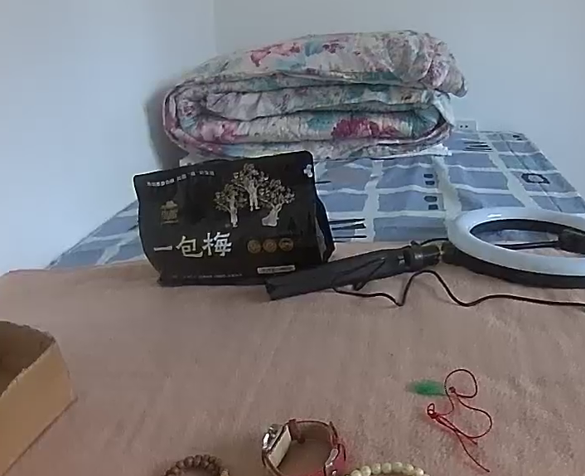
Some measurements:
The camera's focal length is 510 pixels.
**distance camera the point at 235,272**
63.2 cm

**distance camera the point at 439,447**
32.9 cm

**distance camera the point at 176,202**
63.2 cm

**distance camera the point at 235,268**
62.7 cm

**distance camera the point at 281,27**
165.7 cm

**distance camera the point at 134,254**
83.9 cm

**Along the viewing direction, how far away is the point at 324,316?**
53.5 cm

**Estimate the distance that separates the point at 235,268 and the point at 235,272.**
0.7 cm

